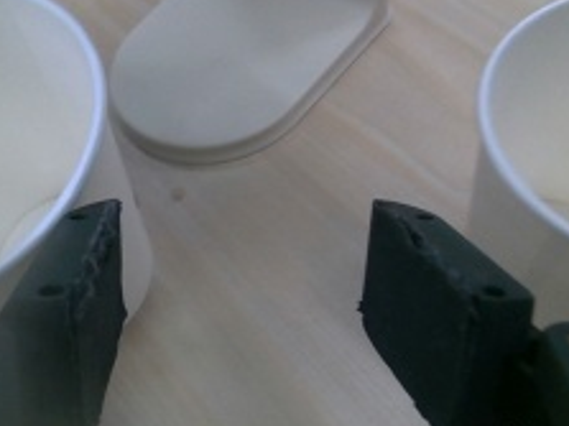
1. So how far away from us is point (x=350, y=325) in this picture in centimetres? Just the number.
20.5
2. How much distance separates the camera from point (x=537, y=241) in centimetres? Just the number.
13.0
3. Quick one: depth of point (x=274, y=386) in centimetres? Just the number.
19.6
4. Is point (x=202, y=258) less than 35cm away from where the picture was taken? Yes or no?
yes
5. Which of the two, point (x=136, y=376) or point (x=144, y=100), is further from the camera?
point (x=144, y=100)
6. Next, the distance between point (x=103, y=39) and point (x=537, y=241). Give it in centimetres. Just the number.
24.3
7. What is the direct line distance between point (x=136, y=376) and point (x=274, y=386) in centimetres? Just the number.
5.1
